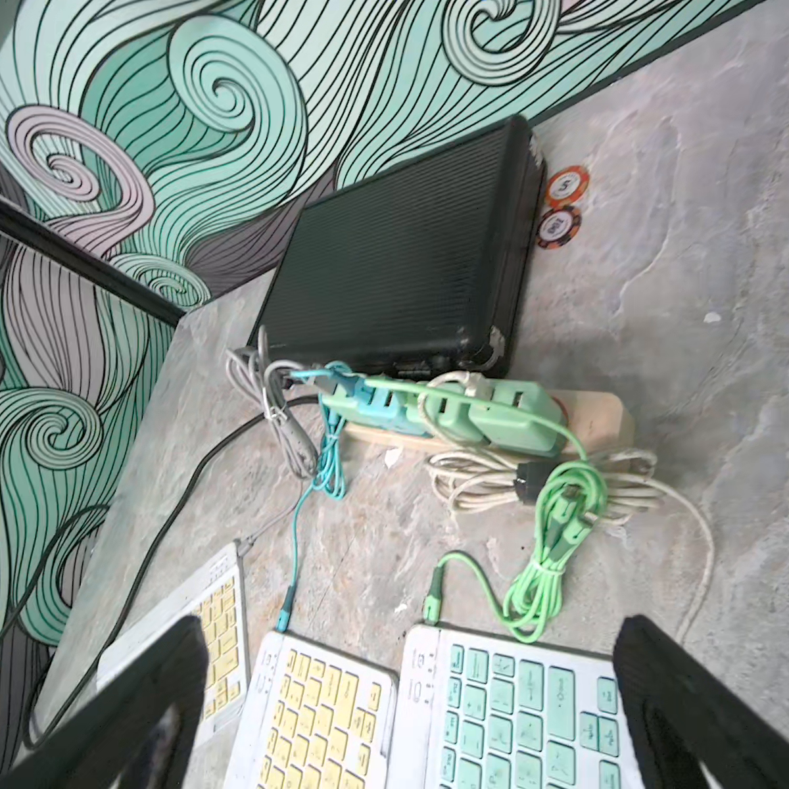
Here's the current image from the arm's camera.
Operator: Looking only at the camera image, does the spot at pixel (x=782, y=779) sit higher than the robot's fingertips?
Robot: No.
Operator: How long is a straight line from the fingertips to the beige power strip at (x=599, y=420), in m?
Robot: My estimate: 0.205 m.
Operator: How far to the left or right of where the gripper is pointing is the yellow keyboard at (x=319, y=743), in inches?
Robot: 2.3 in to the left or so.
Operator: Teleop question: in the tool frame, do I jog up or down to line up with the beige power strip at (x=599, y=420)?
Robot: Go down.
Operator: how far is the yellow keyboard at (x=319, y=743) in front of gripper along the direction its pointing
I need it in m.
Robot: 0.109 m forward.
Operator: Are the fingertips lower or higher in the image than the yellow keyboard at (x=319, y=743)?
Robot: The fingertips are higher in the image.
